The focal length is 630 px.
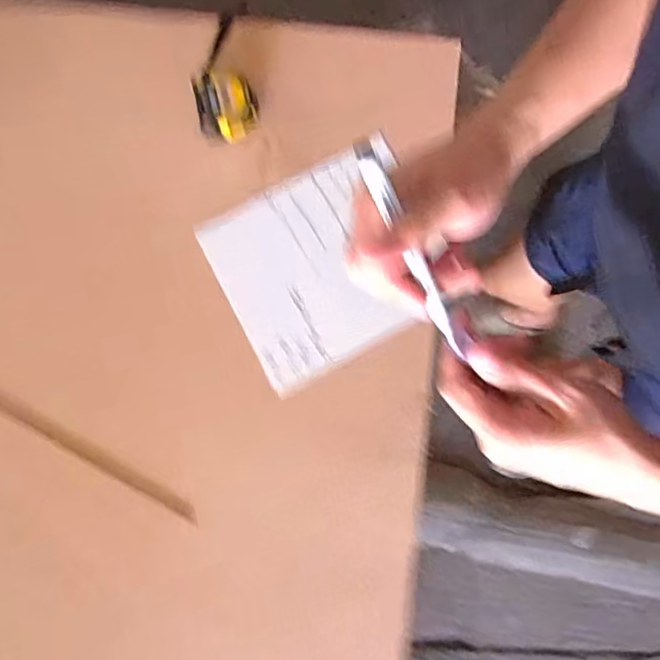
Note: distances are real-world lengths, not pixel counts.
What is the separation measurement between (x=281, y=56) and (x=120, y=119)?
0.21 metres

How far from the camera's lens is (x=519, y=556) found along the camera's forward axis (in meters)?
1.28

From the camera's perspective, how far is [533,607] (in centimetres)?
128.1

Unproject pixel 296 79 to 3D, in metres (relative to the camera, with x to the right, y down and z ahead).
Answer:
(-0.035, -0.300, 0.742)

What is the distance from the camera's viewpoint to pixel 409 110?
0.74 m

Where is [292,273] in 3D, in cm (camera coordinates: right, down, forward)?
(-3.7, -6.5, 70.4)

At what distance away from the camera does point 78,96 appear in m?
0.77

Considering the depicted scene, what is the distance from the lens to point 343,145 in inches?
29.30

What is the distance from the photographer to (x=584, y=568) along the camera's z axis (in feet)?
4.18

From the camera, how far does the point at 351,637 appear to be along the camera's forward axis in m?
0.65

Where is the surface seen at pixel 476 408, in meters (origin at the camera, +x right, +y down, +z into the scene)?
(0.086, 0.044, 0.356)

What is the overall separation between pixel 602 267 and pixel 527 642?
1011mm

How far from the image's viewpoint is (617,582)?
126.8 cm

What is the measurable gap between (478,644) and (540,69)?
3.987ft

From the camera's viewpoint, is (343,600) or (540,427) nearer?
(540,427)

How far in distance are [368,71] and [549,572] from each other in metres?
1.06

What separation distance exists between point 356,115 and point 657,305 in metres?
0.44

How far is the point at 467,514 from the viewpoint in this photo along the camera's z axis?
1294 mm

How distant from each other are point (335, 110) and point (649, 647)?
4.013 feet
